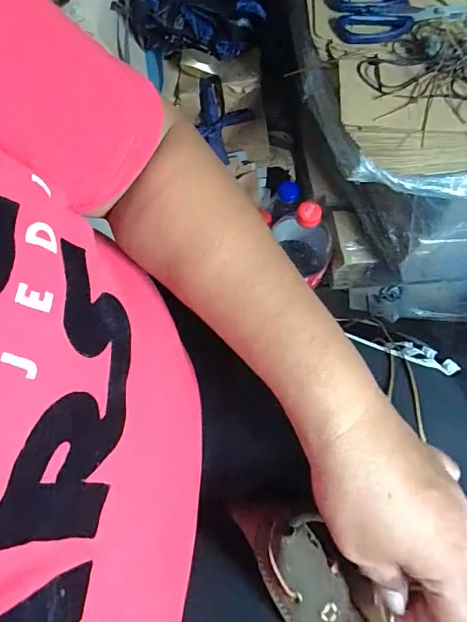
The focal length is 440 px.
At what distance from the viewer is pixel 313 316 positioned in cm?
24.6

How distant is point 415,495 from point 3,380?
199mm

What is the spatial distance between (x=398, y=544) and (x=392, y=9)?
0.464 meters

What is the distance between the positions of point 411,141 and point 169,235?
0.884ft

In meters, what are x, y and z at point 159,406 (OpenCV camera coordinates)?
(-0.039, 0.045, 0.237)

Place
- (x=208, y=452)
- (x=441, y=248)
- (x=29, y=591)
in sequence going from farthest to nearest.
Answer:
(x=441, y=248) → (x=208, y=452) → (x=29, y=591)

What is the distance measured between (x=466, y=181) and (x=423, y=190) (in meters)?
0.051

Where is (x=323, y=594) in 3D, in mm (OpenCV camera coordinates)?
(48, 151, 286)

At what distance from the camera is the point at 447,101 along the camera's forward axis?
0.379 meters

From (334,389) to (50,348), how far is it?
141mm

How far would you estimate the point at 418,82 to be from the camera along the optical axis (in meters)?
0.385

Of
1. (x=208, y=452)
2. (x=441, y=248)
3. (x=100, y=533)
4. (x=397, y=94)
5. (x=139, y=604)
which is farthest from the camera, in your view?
(x=441, y=248)

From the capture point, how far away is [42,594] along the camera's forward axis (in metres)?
0.170

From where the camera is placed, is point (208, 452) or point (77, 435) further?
point (208, 452)

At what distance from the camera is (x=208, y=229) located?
9.43 inches

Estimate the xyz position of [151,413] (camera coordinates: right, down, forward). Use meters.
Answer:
(-0.041, 0.046, 0.226)

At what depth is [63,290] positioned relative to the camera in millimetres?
164

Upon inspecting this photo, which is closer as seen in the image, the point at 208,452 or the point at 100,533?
the point at 100,533

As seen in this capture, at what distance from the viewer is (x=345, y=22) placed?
40.6 centimetres

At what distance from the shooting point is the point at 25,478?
161 mm

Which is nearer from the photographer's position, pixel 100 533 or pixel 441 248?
pixel 100 533

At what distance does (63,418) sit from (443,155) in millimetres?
392

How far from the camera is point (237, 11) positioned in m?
0.468
